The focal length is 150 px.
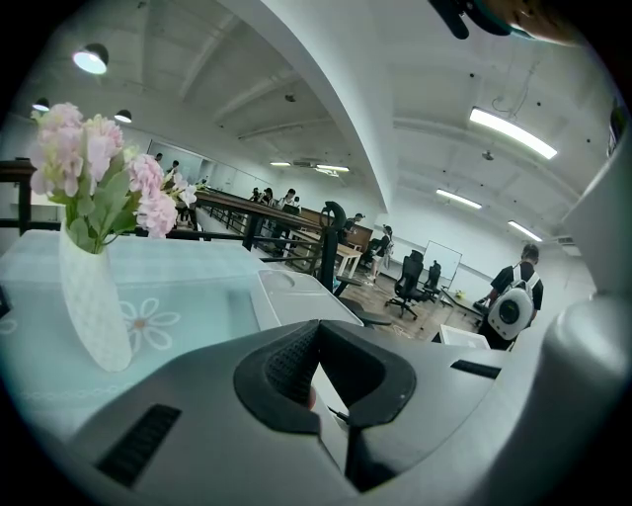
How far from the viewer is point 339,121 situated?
1.317m

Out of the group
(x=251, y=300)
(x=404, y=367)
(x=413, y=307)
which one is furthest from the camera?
(x=413, y=307)

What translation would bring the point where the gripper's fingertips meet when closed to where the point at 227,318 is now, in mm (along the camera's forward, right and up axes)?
(178, -207, -98)

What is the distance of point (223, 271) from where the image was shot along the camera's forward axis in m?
0.464

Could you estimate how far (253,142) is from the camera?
4.467 metres

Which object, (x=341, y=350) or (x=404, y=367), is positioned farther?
(x=341, y=350)

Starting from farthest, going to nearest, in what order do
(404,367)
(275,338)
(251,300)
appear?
(251,300)
(275,338)
(404,367)

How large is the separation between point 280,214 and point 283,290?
884 millimetres

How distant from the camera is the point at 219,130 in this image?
3.575m

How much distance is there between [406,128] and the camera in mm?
2189

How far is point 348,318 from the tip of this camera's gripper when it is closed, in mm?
256

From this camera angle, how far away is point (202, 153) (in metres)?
3.537

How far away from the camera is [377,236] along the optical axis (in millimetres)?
4993

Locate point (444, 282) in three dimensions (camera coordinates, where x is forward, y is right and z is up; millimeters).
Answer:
(3940, 4167, -1012)

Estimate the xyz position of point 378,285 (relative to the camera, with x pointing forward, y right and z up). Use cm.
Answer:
(393.6, 172.4, -95.0)

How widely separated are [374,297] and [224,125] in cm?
664.3

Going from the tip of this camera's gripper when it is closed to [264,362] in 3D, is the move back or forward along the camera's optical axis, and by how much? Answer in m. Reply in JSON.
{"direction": "back", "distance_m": 0.056}

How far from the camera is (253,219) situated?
3.075ft

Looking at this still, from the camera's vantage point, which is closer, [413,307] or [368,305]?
[368,305]

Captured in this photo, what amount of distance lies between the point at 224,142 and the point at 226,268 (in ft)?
18.981

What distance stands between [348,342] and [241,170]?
20.333ft

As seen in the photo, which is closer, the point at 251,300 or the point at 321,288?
the point at 251,300

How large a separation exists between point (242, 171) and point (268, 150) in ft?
4.174

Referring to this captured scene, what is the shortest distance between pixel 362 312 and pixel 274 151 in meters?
6.182

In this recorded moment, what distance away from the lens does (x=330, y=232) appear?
78.2 centimetres

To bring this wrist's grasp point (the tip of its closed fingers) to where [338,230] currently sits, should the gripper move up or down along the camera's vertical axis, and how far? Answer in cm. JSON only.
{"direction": "up", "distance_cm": 16.5}

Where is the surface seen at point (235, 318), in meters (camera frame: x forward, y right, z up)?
(0.299, -0.185, -0.154)
